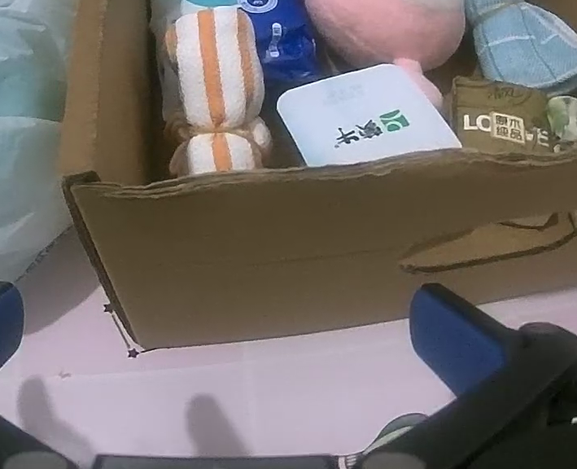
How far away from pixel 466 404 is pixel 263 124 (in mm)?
199

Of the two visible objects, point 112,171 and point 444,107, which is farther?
point 444,107

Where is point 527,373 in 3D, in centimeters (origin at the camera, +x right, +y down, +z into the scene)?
(3.4, 2.0, 8.1)

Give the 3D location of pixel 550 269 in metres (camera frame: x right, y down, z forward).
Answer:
(0.114, 0.018, 0.247)

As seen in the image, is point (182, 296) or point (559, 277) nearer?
point (182, 296)

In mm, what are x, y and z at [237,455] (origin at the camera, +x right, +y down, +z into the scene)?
(-18, 88, 229)

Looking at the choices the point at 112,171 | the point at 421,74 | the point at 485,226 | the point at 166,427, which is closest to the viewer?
the point at 112,171

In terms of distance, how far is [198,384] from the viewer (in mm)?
244

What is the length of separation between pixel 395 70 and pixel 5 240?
0.17 metres

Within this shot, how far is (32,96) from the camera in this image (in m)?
0.22

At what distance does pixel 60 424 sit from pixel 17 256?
7.1cm

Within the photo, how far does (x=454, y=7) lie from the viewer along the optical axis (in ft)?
0.97

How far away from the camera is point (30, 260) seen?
23.5 centimetres

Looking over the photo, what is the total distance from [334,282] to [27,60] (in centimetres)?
14.9

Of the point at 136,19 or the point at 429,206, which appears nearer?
the point at 429,206

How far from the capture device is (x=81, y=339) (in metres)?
0.25

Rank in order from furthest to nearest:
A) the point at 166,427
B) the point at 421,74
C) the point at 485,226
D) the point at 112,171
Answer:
the point at 421,74 → the point at 166,427 → the point at 485,226 → the point at 112,171

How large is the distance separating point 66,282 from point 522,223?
0.19m

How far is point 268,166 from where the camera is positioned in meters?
0.26

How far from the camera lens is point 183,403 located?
9.40 inches

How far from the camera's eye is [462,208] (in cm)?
18.9

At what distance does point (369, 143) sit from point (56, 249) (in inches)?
5.87

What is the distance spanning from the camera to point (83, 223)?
0.553 ft
